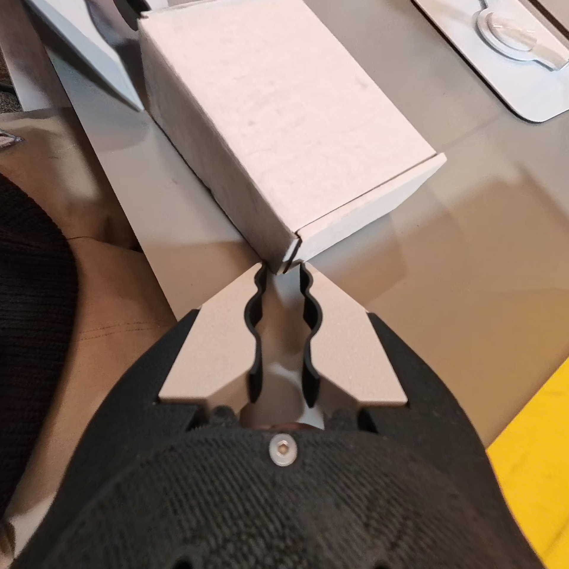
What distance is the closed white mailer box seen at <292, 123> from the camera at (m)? 0.125 m
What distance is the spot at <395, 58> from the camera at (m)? 0.245 m
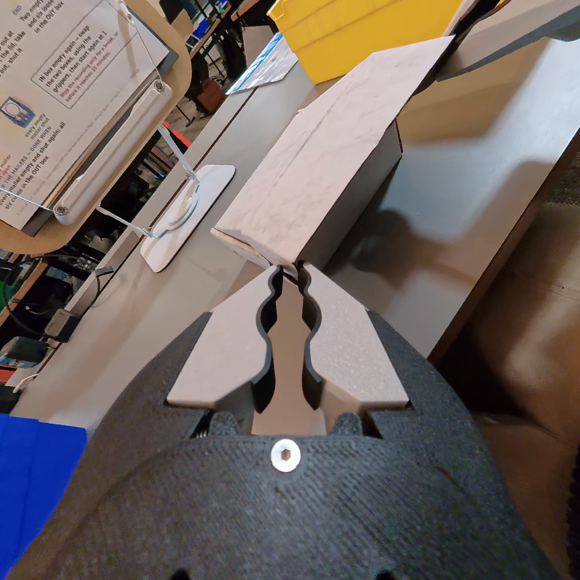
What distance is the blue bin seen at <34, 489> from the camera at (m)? 0.220 m
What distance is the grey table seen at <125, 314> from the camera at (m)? 0.402 m
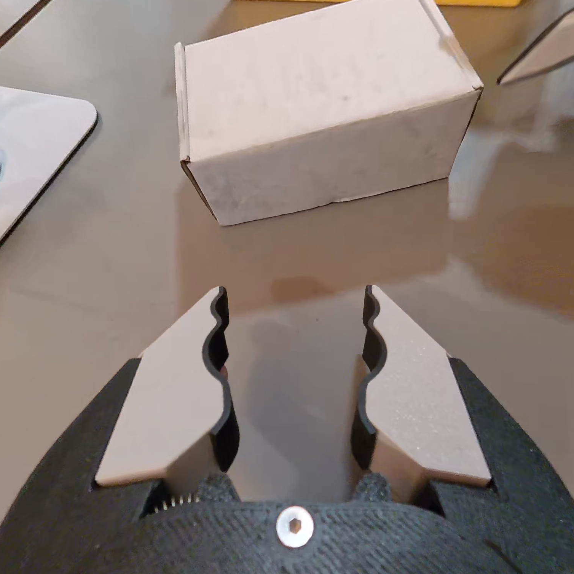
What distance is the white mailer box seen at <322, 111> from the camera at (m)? 0.165 m
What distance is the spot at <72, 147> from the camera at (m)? 0.276 m
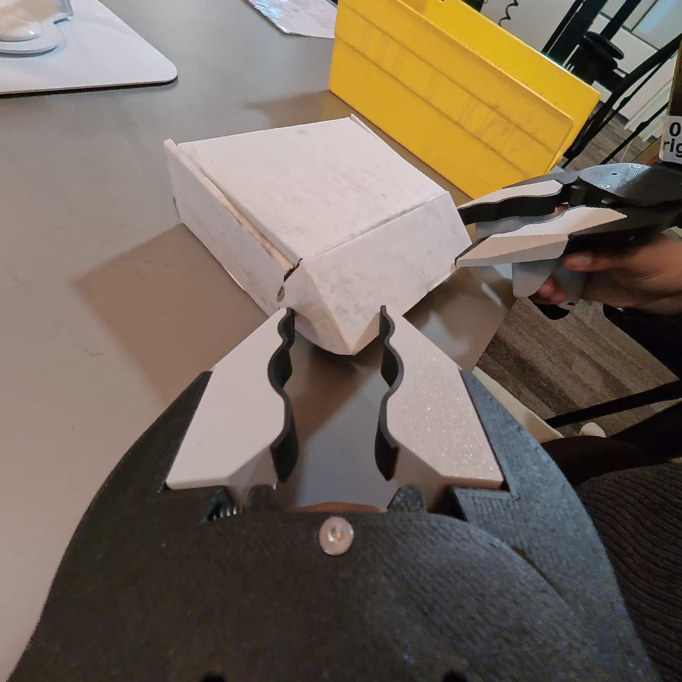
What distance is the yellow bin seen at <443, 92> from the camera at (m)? 0.296 m
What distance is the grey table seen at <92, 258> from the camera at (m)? 0.168 m
